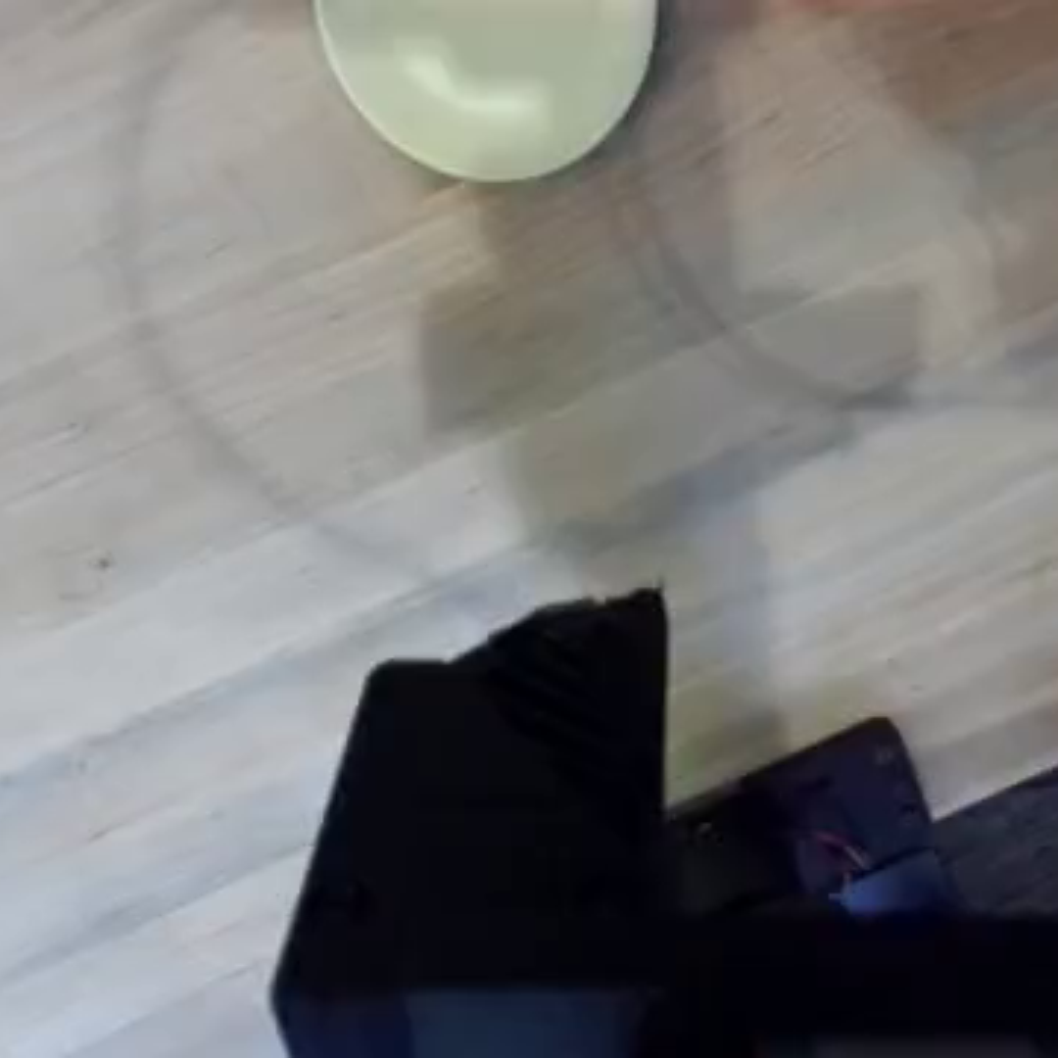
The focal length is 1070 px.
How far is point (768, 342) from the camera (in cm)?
43.1
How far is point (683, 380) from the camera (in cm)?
43.1
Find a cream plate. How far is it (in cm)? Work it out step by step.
Location: (486, 74)
Endpoints: (345, 92), (639, 92)
Span in the image = 639 - 345 = 294 px
Real span ≈ 10.2 cm
Depth = focal length * real span / span in the image = 1070 * 10.2 / 294 = 37.1 cm
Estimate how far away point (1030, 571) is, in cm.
48.9
